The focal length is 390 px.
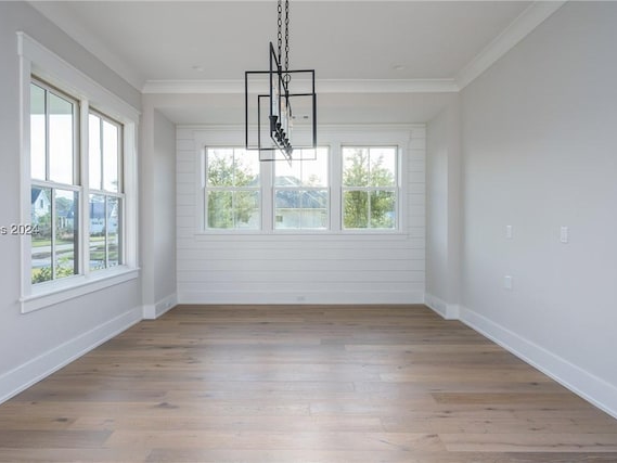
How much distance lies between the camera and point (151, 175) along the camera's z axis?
470cm

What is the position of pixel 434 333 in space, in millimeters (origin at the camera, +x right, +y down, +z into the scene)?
(1330, 1080, 4150)

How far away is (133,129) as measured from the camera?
14.7 ft

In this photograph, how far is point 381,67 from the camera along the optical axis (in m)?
4.28

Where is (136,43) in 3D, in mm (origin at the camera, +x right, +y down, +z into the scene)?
(-1637, -1779, 3666)

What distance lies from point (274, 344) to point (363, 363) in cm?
94

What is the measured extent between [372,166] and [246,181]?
1.86 meters

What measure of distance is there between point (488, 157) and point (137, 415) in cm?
380

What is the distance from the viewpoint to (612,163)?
7.93 feet

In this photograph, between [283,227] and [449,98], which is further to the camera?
[283,227]

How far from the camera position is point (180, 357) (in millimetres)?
3378

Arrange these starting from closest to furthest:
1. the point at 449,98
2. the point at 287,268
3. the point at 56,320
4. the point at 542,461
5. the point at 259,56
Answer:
the point at 542,461
the point at 56,320
the point at 259,56
the point at 449,98
the point at 287,268

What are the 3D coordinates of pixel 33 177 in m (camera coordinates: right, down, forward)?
(-2.08, -0.41, 2.91)

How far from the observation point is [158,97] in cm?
470

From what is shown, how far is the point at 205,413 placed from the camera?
2.37 metres

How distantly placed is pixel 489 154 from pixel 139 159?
153 inches

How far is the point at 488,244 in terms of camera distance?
3995mm

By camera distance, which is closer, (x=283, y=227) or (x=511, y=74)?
(x=511, y=74)

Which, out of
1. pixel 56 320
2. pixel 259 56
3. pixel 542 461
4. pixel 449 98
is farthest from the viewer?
pixel 449 98

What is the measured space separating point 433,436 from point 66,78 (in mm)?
3731

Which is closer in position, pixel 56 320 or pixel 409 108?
pixel 56 320

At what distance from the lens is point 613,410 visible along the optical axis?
2394mm

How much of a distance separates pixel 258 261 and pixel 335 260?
44.1 inches
